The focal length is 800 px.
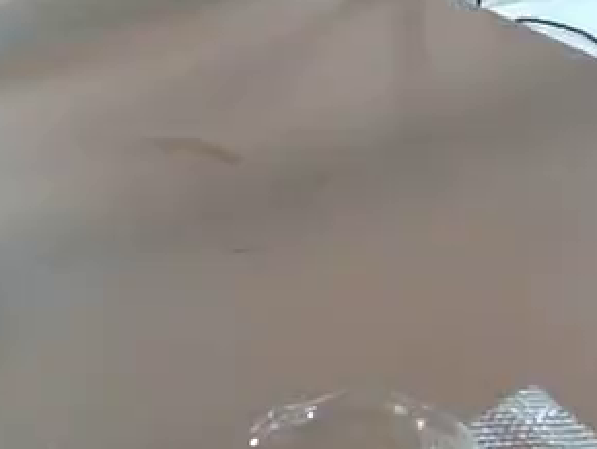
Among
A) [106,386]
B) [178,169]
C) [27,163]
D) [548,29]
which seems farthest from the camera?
[548,29]

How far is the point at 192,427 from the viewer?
410 mm

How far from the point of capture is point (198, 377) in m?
0.441

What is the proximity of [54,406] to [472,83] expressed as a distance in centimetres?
44.6

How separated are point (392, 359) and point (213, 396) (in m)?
0.094

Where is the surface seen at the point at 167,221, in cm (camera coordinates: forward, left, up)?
(59.7, 9.1, 0.2)

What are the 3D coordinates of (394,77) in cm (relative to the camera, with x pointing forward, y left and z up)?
(75.7, -9.2, 14.1)

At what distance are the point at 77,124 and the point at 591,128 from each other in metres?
0.478

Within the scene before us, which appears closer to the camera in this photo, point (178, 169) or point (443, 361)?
point (443, 361)

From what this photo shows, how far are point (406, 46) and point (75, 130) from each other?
1.097 feet

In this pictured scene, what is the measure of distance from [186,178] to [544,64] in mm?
341

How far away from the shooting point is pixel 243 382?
0.432 metres

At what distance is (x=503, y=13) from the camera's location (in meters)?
0.882

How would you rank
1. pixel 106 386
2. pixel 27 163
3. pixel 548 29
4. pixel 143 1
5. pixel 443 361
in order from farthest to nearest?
pixel 143 1 → pixel 548 29 → pixel 27 163 → pixel 106 386 → pixel 443 361

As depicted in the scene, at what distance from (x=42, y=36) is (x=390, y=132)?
2.037 feet

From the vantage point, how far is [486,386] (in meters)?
0.388

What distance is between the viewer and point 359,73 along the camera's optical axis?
78.3 cm

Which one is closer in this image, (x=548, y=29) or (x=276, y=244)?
(x=276, y=244)

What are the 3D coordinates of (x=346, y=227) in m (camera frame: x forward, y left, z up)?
(0.543, -0.034, -0.002)

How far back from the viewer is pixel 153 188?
0.648 m

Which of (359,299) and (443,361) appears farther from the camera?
(359,299)

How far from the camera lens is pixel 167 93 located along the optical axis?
82.4 cm

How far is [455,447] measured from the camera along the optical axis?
0.308m
